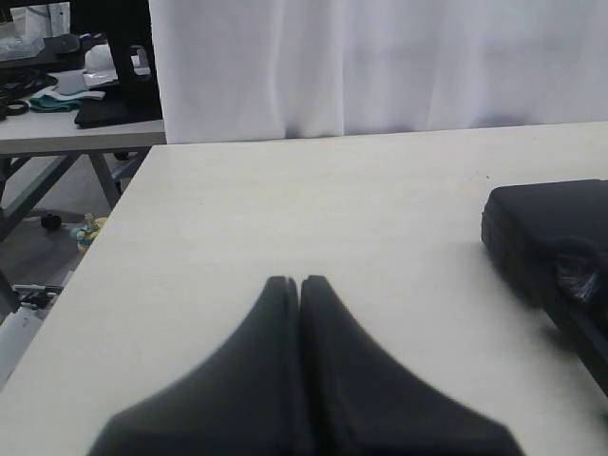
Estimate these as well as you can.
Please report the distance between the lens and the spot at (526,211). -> 0.386 meters
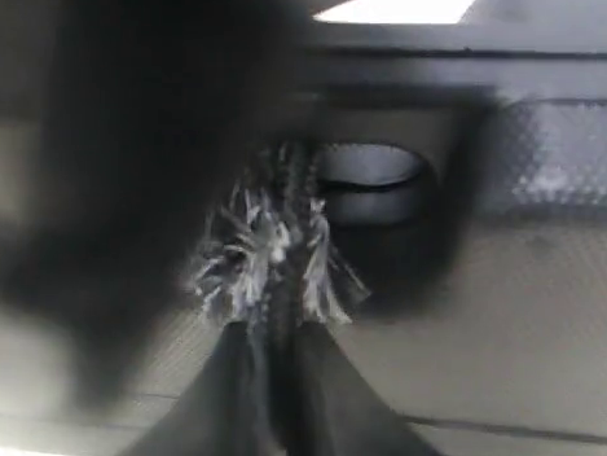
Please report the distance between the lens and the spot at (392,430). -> 0.081 meters
